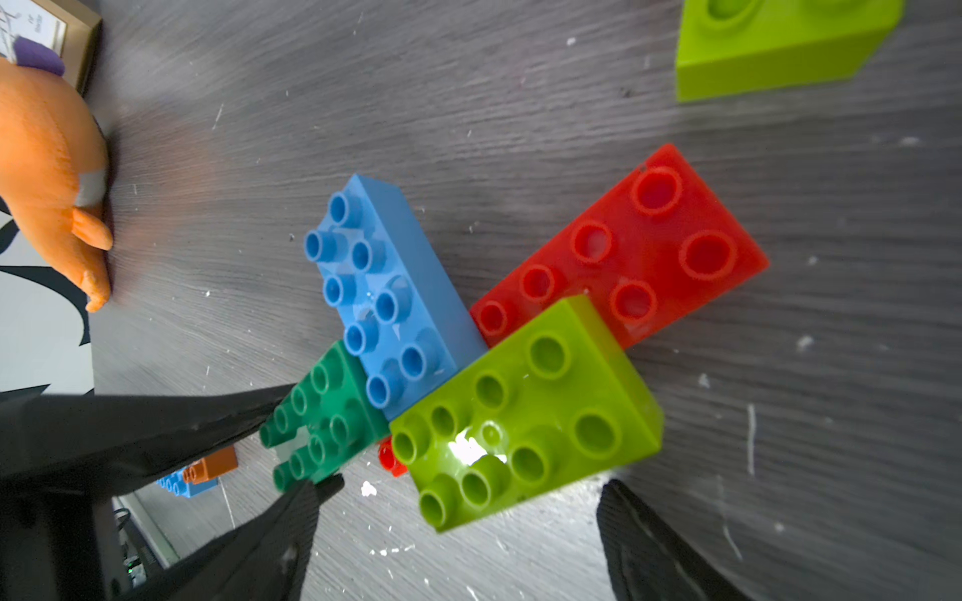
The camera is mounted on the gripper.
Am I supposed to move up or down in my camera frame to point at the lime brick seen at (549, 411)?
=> up
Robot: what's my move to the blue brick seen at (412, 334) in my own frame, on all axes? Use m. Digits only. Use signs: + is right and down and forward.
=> (-0.015, -0.039, 0.016)
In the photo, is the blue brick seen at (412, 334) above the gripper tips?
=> Yes.
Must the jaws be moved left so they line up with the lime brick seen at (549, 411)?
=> No.
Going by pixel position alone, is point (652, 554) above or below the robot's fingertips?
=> Below.
